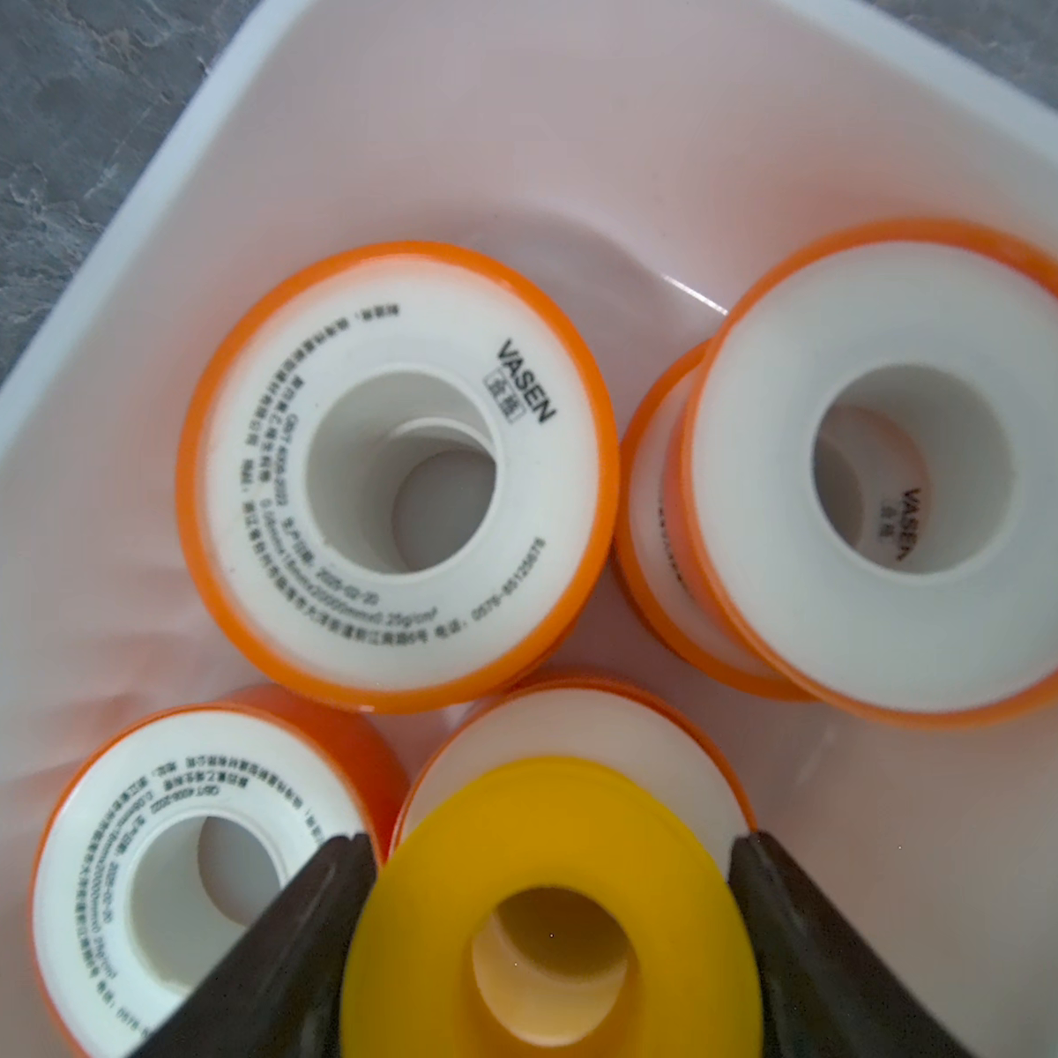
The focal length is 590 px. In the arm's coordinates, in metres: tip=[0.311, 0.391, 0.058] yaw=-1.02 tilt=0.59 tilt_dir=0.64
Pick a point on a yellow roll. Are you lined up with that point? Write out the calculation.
Yellow roll: at (552, 824)
Spot straight below the gripper: (553, 865)
Gap right in the image ≈ 0.001 m
Gap up in the image ≈ 0.011 m
Image right, in the arm's axes = (cos(yaw), sin(yaw)) = (cos(-1.02), sin(-1.02)) = (0.523, -0.852)
Image up, in the arm's axes = (-sin(yaw), cos(yaw)) = (0.852, 0.523)
Move = gap right · image right + gap up · image up = 0.001 · (0.523, -0.852) + 0.011 · (0.852, 0.523) = (0.010, 0.005) m
New position = tip + move = (0.311, 0.391) + (0.010, 0.005) = (0.321, 0.396) m
Distance to move = √(0.010² + 0.005²) = 0.011 m
Lined up (within 0.02 m)? 0.011 < 0.02, so yes
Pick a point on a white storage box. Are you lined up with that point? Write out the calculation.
White storage box: at (622, 145)
Spot straight below the gripper: (553, 865)
Gap right in the image ≈ 0.013 m
Gap up in the image ≈ 0.124 m
Image right, in the arm's axes = (cos(yaw), sin(yaw)) = (cos(-1.02), sin(-1.02)) = (0.523, -0.852)
Image up, in the arm's axes = (-sin(yaw), cos(yaw)) = (0.852, 0.523)
Move = gap right · image right + gap up · image up = 0.013 · (0.523, -0.852) + 0.124 · (0.852, 0.523) = (0.112, 0.054) m
New position = tip + move = (0.311, 0.391) + (0.112, 0.054) = (0.423, 0.445) m
Distance to move = √(0.112² + 0.054²) = 0.124 m
Lined up (within 0.02 m)? 0.124 ≥ 0.02, so no
